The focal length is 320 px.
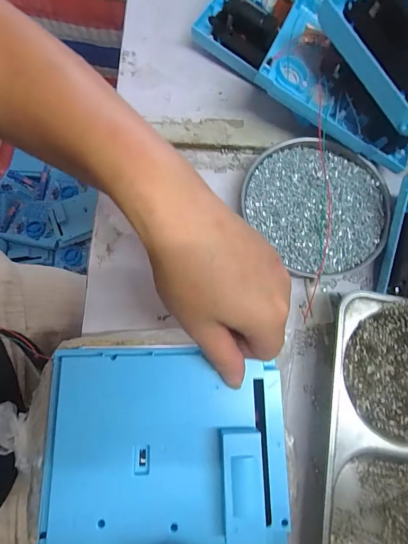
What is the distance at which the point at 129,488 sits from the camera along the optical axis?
0.665ft

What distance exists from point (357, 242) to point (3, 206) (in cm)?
95.4

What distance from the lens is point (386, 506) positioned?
0.25 m

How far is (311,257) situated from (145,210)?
0.588ft

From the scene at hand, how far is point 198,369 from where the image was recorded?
22.2cm

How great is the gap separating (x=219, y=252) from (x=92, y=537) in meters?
0.19

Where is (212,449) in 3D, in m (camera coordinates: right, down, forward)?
(0.005, 0.115, 0.209)

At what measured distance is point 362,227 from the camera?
0.30 metres

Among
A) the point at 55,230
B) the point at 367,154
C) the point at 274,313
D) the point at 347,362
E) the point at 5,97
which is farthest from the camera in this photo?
the point at 55,230

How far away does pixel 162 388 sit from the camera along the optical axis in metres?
0.22

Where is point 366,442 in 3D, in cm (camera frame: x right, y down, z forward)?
(12.1, 12.7, 23.9)

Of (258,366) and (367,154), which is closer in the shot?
(258,366)

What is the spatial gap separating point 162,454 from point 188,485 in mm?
25

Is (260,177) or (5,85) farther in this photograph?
(260,177)

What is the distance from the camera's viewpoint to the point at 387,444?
238mm

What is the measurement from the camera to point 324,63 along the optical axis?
1.010 ft

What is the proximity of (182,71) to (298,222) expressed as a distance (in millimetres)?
209

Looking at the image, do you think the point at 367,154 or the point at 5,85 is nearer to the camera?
the point at 5,85

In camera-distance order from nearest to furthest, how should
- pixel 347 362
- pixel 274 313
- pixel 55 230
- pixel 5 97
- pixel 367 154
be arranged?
pixel 274 313
pixel 5 97
pixel 347 362
pixel 367 154
pixel 55 230

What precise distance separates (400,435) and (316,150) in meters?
0.26

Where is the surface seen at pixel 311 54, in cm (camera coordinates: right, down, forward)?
(10.5, -21.3, 31.6)

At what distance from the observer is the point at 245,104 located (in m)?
0.34

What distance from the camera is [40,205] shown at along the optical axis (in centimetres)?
89.8
